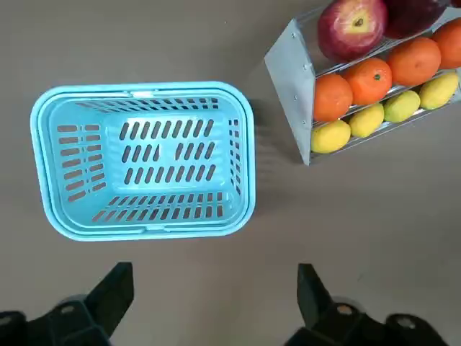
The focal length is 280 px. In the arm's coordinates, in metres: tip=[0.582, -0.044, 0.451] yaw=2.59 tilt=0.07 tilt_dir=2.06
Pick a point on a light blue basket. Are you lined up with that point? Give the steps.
Light blue basket: at (251, 158)
Spot straight below the gripper: (218, 166)
Gap right in the picture ≈ 0.050 m
Gap up in the picture ≈ 0.035 m
Picture right, in the arm's axes = (cos(yaw), sin(yaw)) = (cos(2.59), sin(2.59)) = (-0.852, 0.524)
Picture up, in the arm's axes = (-sin(yaw), cos(yaw)) = (-0.524, -0.852)
Move = gap right × picture right + gap up × picture up = 0.050 × (-0.852, 0.524) + 0.035 × (-0.524, -0.852) = (-0.061, -0.004) m
Goal = tip + move = (0.582, -0.044) + (-0.061, -0.004) = (0.521, -0.048) m
Length of the move = √((-0.061)² + (-0.004)²) = 0.061 m
Lined up (within 0.02 m)? 0.061 ≥ 0.02, so no
